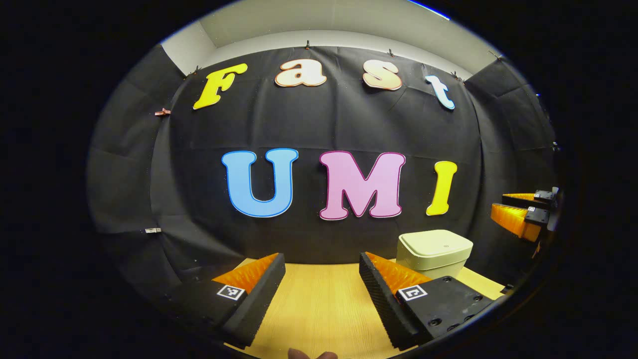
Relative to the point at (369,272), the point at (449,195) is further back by 20.6 inches.
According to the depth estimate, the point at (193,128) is 23.2 inches from the camera.
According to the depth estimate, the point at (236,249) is 27.8 inches from the camera.
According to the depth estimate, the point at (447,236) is 14.6 inches from the camera.
